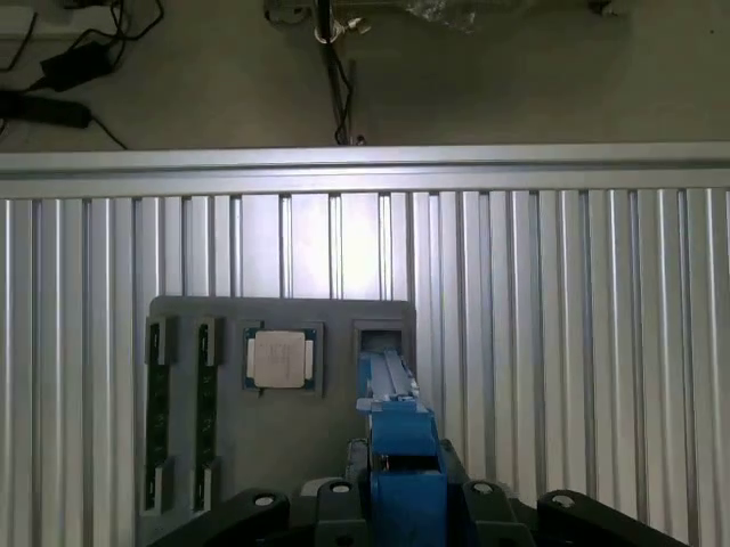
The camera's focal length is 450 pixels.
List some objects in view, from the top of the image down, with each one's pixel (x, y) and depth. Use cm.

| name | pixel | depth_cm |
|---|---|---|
| black power adapter | [76, 66] | 118.2 |
| black power adapter | [18, 109] | 118.9 |
| gray plastic board | [281, 441] | 34.2 |

